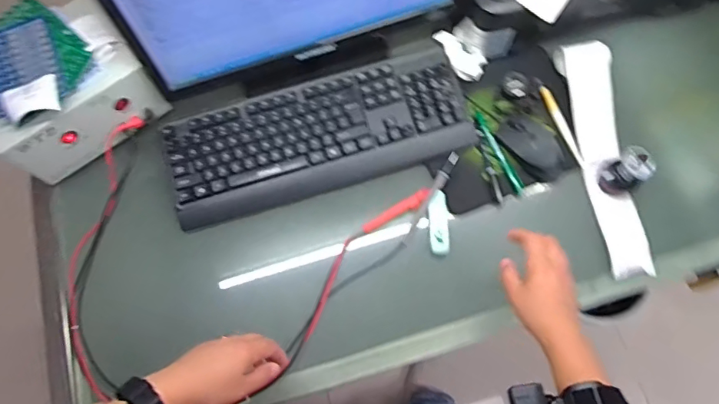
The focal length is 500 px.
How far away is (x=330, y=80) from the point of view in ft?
2.433

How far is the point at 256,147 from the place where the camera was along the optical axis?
28.04 inches

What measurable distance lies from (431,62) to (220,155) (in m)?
0.338

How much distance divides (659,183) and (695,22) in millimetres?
262

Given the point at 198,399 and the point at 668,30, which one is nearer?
the point at 198,399

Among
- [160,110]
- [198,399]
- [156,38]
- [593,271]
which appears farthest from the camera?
[160,110]

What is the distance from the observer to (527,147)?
70.2 cm

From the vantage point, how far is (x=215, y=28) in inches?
25.33

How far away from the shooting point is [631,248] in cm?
67.9

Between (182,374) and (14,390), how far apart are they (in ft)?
4.153

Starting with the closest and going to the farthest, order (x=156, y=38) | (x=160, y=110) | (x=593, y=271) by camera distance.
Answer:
(x=156, y=38), (x=593, y=271), (x=160, y=110)

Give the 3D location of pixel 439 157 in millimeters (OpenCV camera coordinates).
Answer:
(117, -65, 731)

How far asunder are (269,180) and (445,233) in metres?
0.257

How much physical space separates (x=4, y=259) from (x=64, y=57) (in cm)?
102.7

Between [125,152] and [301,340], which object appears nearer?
[301,340]

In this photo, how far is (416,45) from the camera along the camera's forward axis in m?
0.780

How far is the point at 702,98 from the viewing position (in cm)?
79.8

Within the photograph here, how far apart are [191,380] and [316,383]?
214mm

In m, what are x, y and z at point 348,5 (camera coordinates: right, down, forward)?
(-0.015, -0.264, 0.676)

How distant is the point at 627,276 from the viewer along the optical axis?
26.46 inches

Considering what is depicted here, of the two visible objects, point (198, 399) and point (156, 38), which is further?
point (156, 38)

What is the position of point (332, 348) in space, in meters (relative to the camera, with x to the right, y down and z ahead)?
(-0.035, 0.194, 0.665)

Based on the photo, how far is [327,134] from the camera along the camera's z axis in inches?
28.29
